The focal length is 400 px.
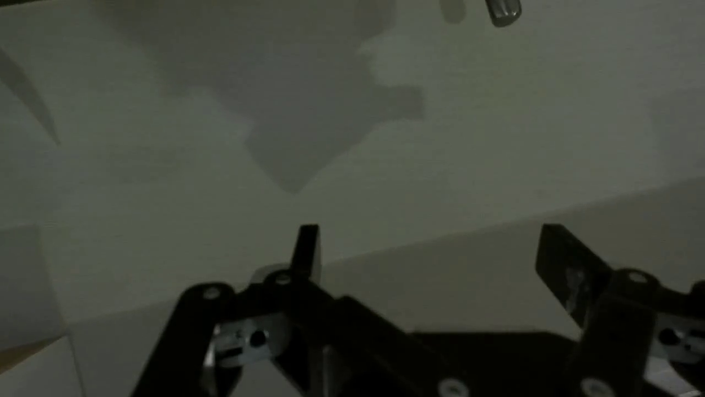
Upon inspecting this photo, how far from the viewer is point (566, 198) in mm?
465

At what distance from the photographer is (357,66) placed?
435mm

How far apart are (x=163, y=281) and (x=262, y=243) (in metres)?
0.109

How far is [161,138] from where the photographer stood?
42.0 centimetres

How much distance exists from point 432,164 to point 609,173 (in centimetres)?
21.1

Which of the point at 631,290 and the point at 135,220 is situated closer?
the point at 631,290

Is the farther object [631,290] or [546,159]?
[546,159]

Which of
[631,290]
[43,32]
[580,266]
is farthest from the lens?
[43,32]

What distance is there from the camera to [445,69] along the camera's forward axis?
1.458ft

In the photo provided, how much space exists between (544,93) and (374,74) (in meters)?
0.195

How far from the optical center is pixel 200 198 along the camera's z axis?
0.426 meters

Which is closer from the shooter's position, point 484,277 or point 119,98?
point 119,98

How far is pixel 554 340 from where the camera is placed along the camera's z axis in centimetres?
9.4

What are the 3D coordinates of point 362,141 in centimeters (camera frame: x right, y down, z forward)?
(0.8, -6.3, 43.9)

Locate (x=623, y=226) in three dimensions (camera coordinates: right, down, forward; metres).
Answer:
(0.315, 0.031, 0.474)

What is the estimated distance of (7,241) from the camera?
41.3 centimetres

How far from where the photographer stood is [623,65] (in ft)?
1.522

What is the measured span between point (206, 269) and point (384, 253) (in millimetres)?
192

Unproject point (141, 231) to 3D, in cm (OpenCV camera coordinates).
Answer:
(-22.3, 3.3, 42.2)

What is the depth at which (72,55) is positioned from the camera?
41.0 cm

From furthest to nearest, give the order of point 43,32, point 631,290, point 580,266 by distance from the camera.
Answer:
point 43,32
point 580,266
point 631,290

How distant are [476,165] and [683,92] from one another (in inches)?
10.28

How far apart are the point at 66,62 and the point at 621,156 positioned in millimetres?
610
